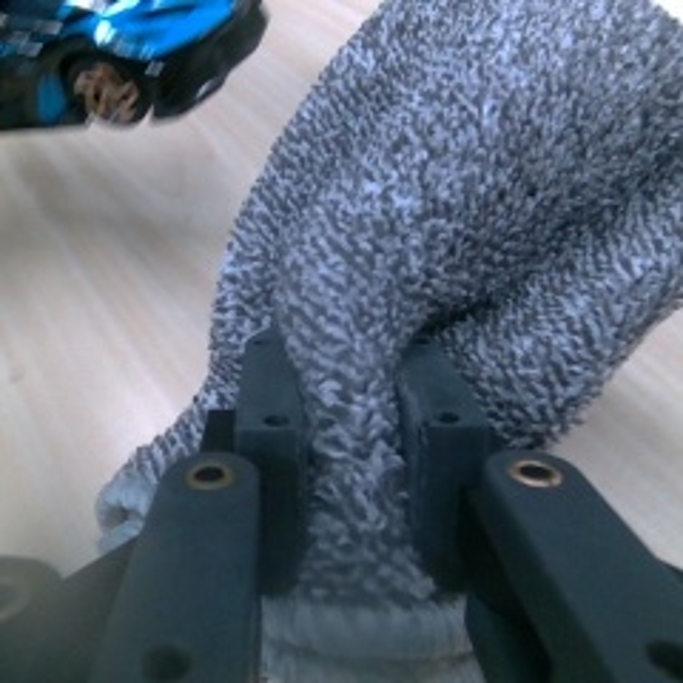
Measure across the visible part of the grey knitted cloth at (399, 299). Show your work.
Actual size ≈ 6.8 cm
Edge pixels: (248, 201), (575, 414)
Size in the image = √((575 − 248)² + (414 − 201)²) = 390 px
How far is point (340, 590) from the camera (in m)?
0.084
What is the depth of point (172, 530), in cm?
6.1
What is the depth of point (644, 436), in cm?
17.0
